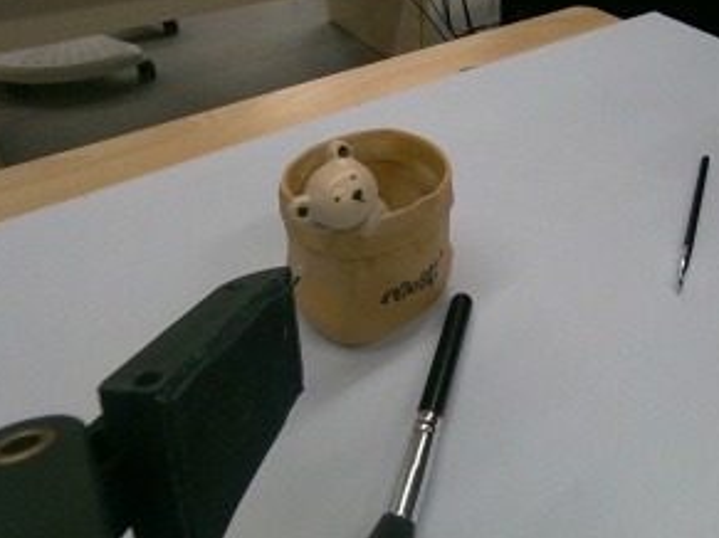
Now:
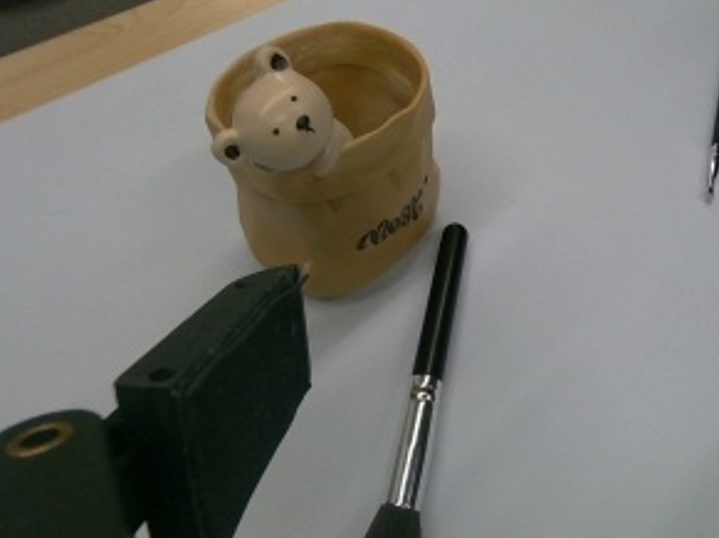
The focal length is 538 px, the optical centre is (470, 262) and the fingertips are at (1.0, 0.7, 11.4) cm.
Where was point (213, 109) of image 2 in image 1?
[285, 184]
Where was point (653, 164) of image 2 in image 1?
[633, 258]
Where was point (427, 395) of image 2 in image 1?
[429, 427]
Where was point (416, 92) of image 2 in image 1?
[439, 183]
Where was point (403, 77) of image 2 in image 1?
[430, 172]
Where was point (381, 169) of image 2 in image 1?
[409, 237]
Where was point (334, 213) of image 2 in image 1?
[368, 269]
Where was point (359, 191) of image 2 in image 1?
[390, 253]
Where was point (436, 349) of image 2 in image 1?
[440, 389]
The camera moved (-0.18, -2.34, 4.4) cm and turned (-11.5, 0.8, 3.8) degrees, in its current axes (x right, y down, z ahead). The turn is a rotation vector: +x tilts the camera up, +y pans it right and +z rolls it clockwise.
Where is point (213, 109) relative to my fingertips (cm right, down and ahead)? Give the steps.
In image 1: (285, 184)
Lens distortion: small
Without the rotation = (285, 184) rotated by (11.5, -0.8, -3.8) degrees = (258, 82)
Shift in x = 258 - 213 = 45 px
Pixels from centre = 258 - 470 = -212 px
Depth = (focal length * move right - pixels from centre * move ahead) / shift = (538 * (-0.18) - (-212) * 4.4) / 45 = (-96.84 - (-932.8)) / 45 = 835.96 / 45 = 18.6 cm
Right of the camera = (x - centre x) * depth / focal length = (213 - 470) * 18.6 / 538 = -8.9 cm
Down from the camera = (y - centre y) * depth / focal length = (109 - 262) * 18.6 / 538 = -5.3 cm
From the fingertips = (right, down, depth) - fingertips = (-8.9, -5.3, 18.6) - (1.0, 0.7, 11.4) = (-9.9, -6.0, 7.2) cm
Between the fingers? no
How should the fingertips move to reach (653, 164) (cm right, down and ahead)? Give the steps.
In image 1: (633, 258)
Lens distortion: small
Without the rotation = (633, 258) rotated by (11.5, -0.8, -3.8) degrees = (624, 138)
Shift in x = 624 - 653 = -29 px
Pixels from centre = 624 - 470 = 154 px
Depth = (focal length * move right - pixels from centre * move ahead) / shift = (538 * (-0.18) - 154 * 4.4) / (-29) = (-96.84 - 677.6) / (-29) = -774.44 / (-29) = 26.7 cm
Right of the camera = (x - centre x) * depth / focal length = (653 - 470) * 26.7 / 538 = 9.1 cm
Down from the camera = (y - centre y) * depth / focal length = (164 - 262) * 26.7 / 538 = -4.9 cm
From the fingertips = (right, down, depth) - fingertips = (9.1, -4.9, 26.7) - (1.0, 0.7, 11.4) = (8.1, -5.6, 15.3) cm
Between the fingers? no
